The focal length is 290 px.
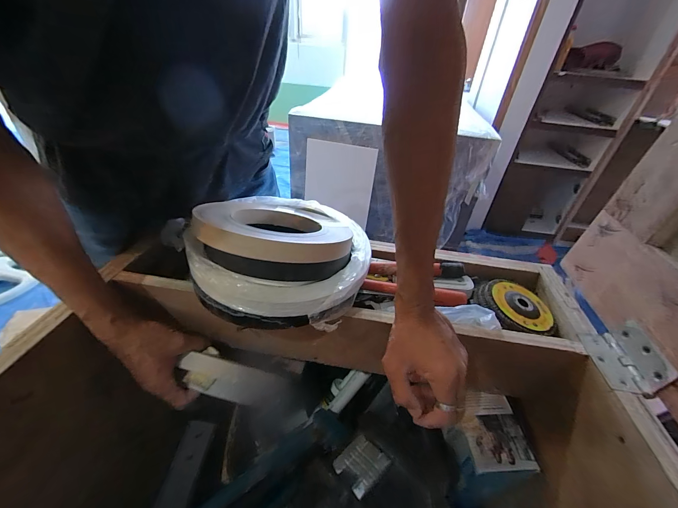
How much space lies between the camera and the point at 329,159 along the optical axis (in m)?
1.235

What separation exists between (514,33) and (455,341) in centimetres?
167.7

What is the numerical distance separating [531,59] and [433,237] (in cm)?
159.2

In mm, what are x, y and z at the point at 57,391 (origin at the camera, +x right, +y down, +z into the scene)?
(-316, 154, 324)

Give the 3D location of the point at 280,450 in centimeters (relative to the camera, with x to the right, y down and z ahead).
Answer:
(-9.5, 31.8, 46.9)

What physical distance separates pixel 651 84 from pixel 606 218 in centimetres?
164.0

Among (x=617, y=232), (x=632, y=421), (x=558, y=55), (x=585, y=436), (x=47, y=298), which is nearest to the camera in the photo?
(x=632, y=421)

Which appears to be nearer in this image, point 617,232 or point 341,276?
point 341,276

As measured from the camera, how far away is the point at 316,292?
32.6 cm

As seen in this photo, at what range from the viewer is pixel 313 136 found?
120.6cm

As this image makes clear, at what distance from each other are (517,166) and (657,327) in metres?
2.120

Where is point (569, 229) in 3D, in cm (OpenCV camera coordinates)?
(138.7, -14.8, 175.0)

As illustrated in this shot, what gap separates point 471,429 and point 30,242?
1.899ft

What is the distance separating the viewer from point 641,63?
4.721ft

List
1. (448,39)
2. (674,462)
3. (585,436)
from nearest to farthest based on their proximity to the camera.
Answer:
(448,39), (674,462), (585,436)

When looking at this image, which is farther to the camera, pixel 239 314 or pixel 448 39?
pixel 239 314

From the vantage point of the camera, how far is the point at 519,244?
77.48 inches

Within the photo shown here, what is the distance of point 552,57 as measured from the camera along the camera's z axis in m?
1.334

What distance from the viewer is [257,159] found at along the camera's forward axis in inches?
19.02

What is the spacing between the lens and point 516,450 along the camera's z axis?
40.6 cm

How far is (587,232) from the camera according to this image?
1.451 feet

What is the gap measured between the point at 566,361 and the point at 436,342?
202mm

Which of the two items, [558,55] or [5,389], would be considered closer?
[5,389]
